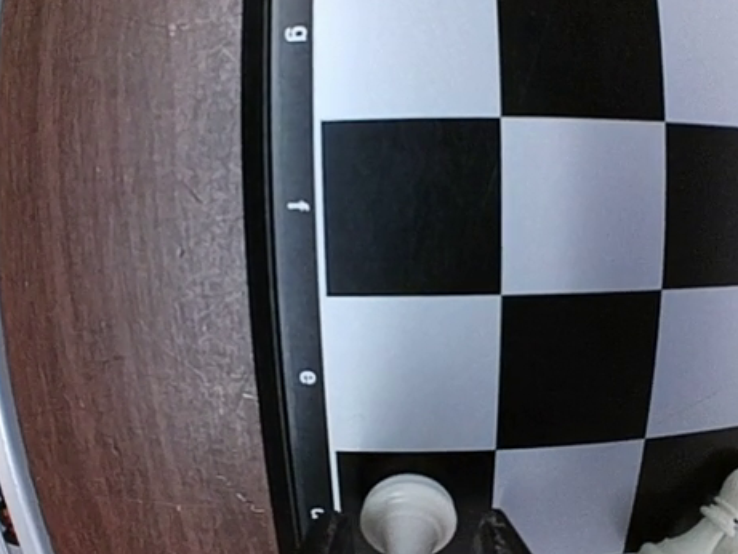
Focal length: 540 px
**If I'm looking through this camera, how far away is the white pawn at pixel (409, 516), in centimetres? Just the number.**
9.6

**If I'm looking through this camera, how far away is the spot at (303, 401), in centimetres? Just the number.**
10.3

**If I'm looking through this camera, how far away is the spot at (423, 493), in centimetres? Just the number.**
10.0

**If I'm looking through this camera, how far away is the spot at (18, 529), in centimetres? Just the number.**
14.1

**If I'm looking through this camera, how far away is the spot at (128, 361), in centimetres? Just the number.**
12.4

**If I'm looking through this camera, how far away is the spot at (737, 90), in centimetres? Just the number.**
8.3

